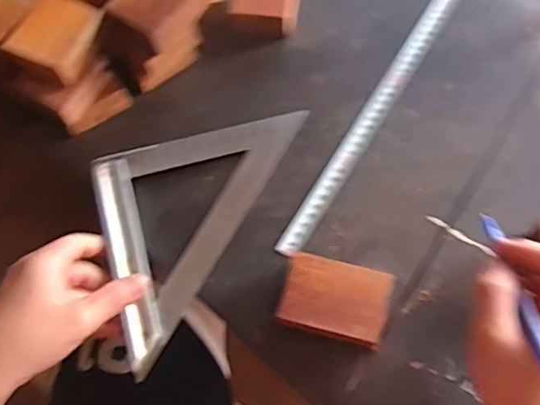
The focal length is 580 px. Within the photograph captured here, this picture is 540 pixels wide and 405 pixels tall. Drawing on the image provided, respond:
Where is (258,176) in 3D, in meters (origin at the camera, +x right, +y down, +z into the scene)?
(-0.010, -0.023, 0.510)

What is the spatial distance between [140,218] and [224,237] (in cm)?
7.5

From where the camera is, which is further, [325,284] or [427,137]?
[427,137]

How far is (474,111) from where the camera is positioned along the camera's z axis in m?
0.53

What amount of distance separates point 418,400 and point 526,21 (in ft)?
1.23

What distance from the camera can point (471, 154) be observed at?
51.0 centimetres

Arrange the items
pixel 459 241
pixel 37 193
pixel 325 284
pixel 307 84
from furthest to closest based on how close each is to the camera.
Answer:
pixel 37 193 > pixel 307 84 > pixel 459 241 > pixel 325 284

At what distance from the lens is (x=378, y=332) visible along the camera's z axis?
1.441 feet

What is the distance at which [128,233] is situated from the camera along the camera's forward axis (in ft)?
1.60

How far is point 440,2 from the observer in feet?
1.89

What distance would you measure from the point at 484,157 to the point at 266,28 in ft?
0.78

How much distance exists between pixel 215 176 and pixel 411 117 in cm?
18.6

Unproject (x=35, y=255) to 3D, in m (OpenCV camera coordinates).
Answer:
(-0.173, 0.039, 0.427)

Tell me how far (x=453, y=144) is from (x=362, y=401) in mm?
236

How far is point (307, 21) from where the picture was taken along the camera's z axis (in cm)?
57.8

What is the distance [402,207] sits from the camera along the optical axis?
49.6 centimetres

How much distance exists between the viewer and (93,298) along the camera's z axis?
1.398 feet

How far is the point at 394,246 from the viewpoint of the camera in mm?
485

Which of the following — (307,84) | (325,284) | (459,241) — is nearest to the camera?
(325,284)

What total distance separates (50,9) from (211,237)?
234 millimetres

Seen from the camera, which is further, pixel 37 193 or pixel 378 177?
pixel 37 193

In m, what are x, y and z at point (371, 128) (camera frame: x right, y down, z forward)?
(0.091, -0.066, 0.522)

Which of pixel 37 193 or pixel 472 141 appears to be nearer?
pixel 472 141
